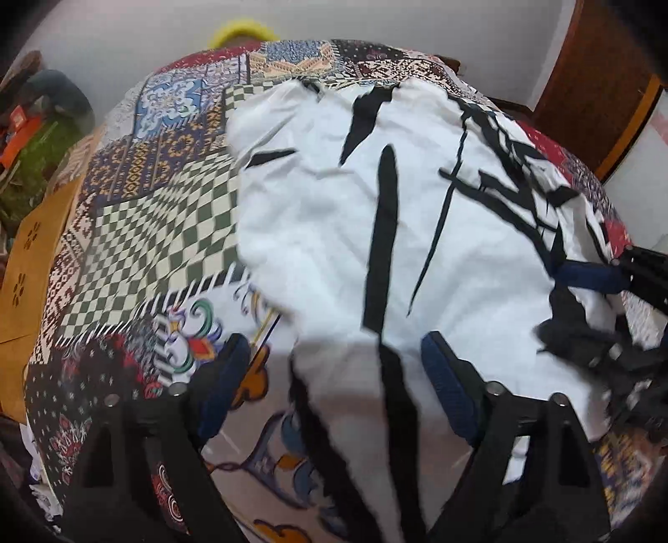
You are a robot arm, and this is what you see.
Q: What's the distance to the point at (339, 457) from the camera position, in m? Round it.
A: 0.08 meters or so.
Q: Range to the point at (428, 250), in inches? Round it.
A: Close to 5 inches.
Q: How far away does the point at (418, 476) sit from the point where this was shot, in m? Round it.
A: Depth: 0.08 meters.
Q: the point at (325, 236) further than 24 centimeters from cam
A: no
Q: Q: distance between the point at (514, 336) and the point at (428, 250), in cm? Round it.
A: Straight line: 7 centimeters.
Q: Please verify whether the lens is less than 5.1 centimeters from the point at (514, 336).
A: no
